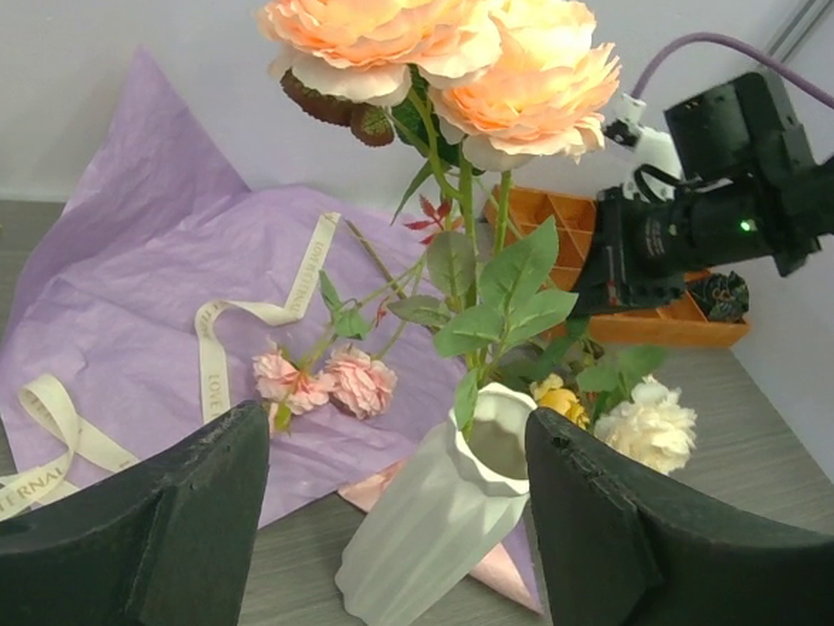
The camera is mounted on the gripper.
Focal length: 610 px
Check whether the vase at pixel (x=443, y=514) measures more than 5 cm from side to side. Yes.
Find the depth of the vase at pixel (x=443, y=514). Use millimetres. Approx. 358 mm.
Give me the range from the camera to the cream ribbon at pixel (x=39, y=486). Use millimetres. Approx. 463 mm.
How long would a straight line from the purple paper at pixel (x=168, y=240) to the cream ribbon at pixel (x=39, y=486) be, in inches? Approx. 11.6 in.
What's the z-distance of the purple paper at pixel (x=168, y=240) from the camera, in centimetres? Approx. 66.0 cm.
